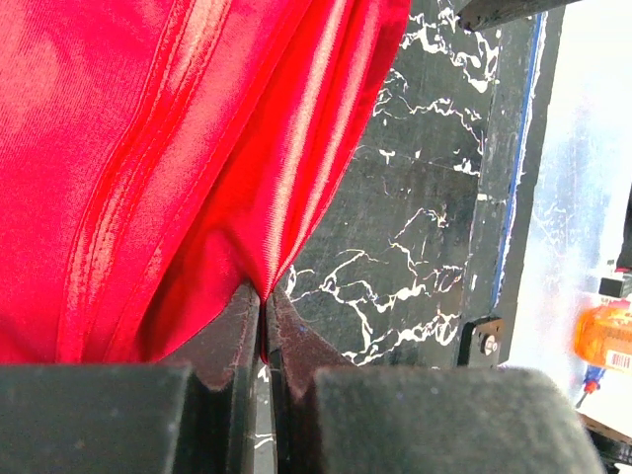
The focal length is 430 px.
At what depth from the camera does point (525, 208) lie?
0.454 meters

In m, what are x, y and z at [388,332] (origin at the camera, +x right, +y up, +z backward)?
(0.050, -0.067, -0.305)

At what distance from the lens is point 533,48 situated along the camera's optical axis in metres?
0.410

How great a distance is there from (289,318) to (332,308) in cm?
15.2

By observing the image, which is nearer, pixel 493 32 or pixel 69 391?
pixel 69 391

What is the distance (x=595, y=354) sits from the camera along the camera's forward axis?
2.174ft

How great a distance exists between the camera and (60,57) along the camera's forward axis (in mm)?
132

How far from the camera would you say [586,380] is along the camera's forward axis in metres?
0.761

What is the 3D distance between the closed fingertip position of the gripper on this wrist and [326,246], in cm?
10.1

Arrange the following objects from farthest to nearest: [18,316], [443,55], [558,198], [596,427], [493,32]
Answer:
[558,198]
[596,427]
[493,32]
[443,55]
[18,316]

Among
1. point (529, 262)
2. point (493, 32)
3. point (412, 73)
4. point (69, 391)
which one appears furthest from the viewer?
point (529, 262)

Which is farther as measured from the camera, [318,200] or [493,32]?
[493,32]

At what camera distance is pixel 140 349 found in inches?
5.97

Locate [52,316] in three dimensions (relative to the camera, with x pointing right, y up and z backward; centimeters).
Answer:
(-9.1, -2.8, -13.8)

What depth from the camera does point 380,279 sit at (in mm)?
289

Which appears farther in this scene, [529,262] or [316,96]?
[529,262]

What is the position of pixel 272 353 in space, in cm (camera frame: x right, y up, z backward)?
(-0.9, -2.4, -8.8)

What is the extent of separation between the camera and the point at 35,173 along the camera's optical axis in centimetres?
13.1

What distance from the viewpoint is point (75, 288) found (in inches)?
5.54

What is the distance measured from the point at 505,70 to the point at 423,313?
0.709ft

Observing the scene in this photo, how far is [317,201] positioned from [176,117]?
6.1 centimetres

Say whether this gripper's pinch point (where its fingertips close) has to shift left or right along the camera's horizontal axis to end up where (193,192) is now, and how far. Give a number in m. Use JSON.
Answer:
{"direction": "left", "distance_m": 0.025}

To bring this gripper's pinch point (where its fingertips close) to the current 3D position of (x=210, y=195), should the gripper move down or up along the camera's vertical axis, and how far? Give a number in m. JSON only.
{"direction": "up", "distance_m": 0.034}

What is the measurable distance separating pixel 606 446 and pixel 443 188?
0.740 feet

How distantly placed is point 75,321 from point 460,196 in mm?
296

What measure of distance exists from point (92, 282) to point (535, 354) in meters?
0.555

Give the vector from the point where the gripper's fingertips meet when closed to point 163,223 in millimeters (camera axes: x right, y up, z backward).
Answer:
(-36, 24, -2)
